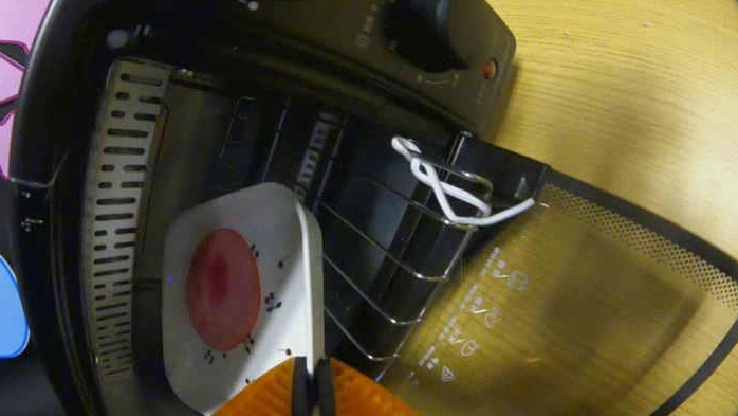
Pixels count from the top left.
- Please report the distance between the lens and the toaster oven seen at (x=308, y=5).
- 7.8 centimeters
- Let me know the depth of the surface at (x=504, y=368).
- 15.7 centimeters
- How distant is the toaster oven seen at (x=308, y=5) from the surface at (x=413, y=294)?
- 14.4 centimeters
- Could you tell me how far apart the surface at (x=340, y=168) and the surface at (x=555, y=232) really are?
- 12.7 centimeters
